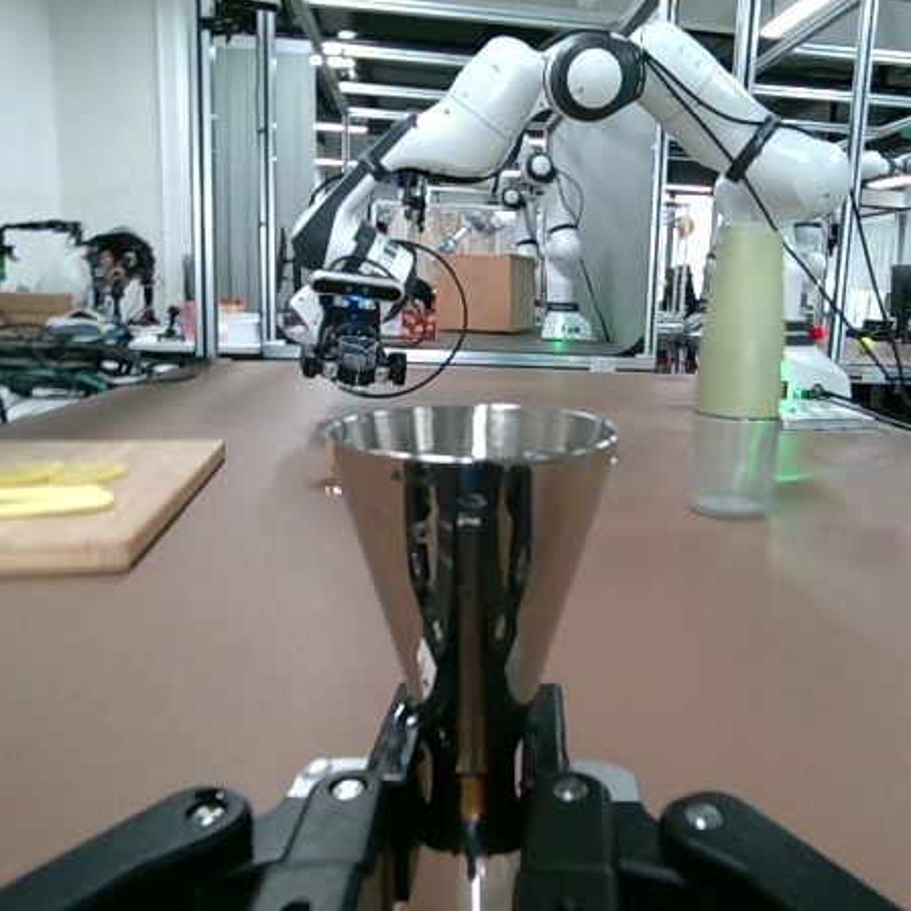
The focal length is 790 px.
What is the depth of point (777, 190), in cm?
104.0
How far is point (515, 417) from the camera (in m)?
0.148
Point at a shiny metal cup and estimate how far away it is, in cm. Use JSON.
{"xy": [472, 499], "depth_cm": 11.0}
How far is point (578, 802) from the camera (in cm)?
11.4
